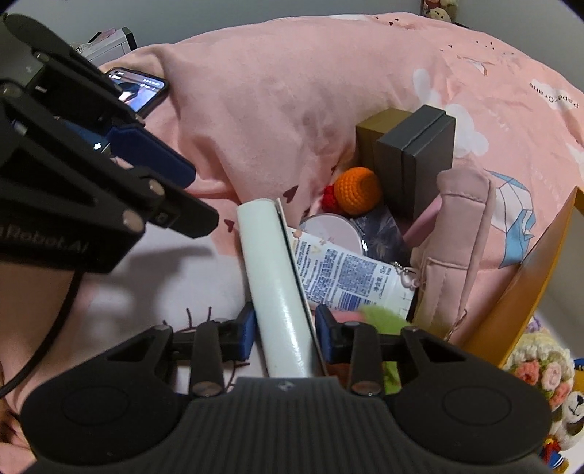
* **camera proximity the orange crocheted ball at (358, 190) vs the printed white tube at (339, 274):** the printed white tube
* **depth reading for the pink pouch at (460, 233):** 13.4 cm
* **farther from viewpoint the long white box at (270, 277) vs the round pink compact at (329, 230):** the round pink compact
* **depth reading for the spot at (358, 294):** 17.5 cm
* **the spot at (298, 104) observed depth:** 19.1 cm
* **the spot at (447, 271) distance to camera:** 14.2 cm
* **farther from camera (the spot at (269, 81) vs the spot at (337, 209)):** the spot at (337, 209)
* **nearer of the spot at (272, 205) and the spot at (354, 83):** the spot at (272, 205)
